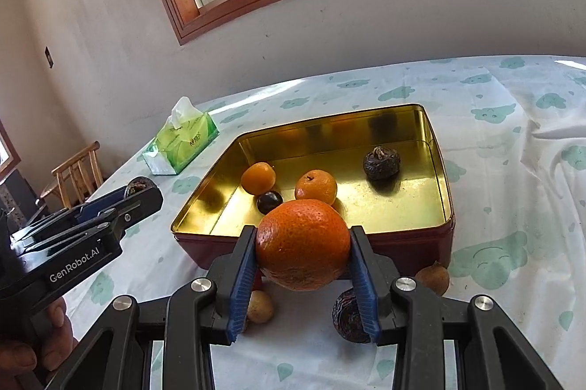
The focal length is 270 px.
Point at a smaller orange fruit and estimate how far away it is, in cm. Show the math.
Position in the image: (317, 185)
Opposite edges: (297, 182), (336, 189)
Size in the image = √((336 − 297)² + (189 − 182)²) = 40 px
Physical size ≈ 3.7 cm
Depth = focal length × physical size ÷ size in the image = 270 × 3.7 ÷ 40 = 25.0 cm
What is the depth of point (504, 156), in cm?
22.4
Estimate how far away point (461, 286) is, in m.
0.147
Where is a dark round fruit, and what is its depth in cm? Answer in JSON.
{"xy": [347, 318], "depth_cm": 14.2}
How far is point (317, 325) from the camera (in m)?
0.163
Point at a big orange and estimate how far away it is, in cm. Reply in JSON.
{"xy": [303, 242], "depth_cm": 9.8}
